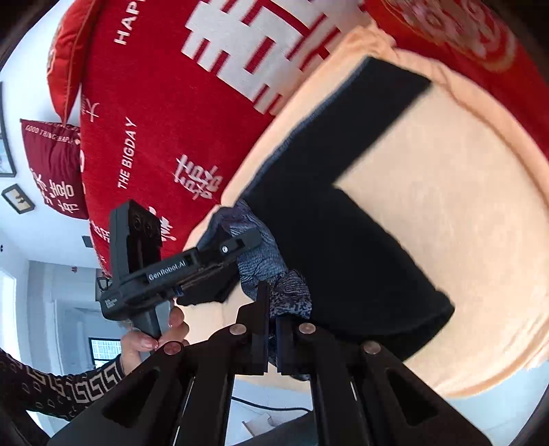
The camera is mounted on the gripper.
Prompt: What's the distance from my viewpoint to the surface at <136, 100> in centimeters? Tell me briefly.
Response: 32.7 cm from the camera.

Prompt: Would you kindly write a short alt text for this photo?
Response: A handheld gripper reaches over dark clothing on a cream blanket, beside red cushions with white lettering.

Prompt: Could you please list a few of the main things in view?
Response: Dark pants, cream blanket, red cushions, handheld gripper, a hand

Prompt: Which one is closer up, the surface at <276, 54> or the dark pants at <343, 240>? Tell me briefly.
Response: The dark pants at <343, 240> is nearer the lens.

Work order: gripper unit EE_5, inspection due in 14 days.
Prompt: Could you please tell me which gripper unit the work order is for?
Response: EE_5

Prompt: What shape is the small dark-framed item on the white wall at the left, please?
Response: Rectangular

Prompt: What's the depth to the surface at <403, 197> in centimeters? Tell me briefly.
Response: Somewhere near 15.4 cm.

